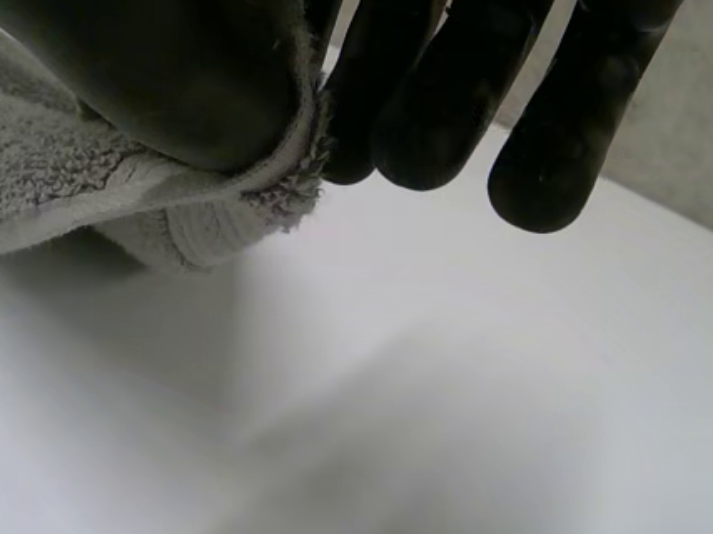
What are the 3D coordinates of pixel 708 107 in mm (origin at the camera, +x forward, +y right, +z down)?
(582, 311, -141)

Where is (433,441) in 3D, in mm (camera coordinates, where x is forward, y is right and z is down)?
(326, 37, 85)

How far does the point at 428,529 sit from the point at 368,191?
24.3 centimetres

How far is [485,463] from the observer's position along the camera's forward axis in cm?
32.8

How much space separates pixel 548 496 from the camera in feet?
1.07

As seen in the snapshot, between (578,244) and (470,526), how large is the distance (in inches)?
10.71

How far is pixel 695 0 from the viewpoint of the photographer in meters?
0.56

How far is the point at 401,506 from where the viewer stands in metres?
0.30

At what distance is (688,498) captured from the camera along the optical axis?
0.35 metres

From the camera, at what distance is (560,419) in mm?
361

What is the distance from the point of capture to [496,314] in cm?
40.8

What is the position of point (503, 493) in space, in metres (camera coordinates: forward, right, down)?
(0.319, 0.069, 0.107)

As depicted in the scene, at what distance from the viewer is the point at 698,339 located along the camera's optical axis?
17.70 inches

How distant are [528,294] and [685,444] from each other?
12.2 centimetres

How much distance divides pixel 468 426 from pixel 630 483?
88mm

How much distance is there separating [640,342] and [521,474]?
15.1 centimetres

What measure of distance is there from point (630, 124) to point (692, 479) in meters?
0.37

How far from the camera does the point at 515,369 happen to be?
377mm
